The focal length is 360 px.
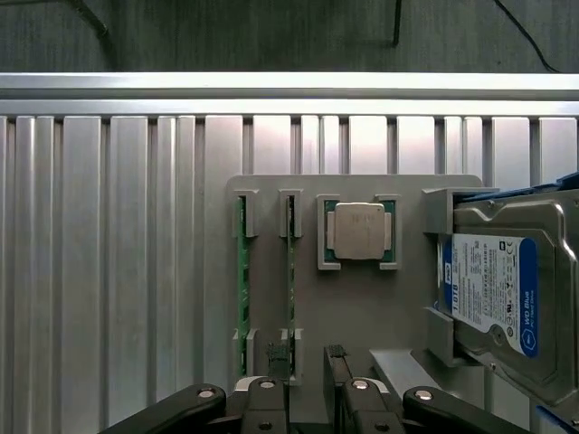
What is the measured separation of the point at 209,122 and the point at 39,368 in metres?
0.25

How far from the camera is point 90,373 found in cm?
29.1

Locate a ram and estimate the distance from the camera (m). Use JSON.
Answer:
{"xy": [242, 271], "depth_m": 0.264}

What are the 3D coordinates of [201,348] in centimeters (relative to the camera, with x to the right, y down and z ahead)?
(-7.1, 10.4, 29.0)

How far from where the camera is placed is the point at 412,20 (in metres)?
1.16

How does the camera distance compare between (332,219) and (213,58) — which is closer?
(332,219)

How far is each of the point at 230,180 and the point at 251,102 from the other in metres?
0.07

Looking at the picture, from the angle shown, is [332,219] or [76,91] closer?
[332,219]

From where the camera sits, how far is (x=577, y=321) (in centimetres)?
14.5

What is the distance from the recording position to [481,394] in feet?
0.94

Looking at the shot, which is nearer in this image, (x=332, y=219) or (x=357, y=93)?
(x=332, y=219)

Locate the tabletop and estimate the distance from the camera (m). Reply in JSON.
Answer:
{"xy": [108, 271], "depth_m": 0.293}

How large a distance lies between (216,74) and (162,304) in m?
0.20

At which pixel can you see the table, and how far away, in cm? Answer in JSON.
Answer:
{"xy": [108, 252], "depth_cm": 29.3}

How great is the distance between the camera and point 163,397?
0.29 meters

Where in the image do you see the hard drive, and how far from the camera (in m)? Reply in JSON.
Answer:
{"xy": [493, 294], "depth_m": 0.202}

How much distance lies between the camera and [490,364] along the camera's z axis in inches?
8.13

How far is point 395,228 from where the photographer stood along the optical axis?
273 mm

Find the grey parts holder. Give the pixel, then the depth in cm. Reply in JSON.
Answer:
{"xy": [362, 316], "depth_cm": 28.5}

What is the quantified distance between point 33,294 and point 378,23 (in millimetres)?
1220

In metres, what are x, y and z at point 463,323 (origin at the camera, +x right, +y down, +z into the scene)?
(0.117, 0.068, 0.236)

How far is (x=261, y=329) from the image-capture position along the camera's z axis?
284mm
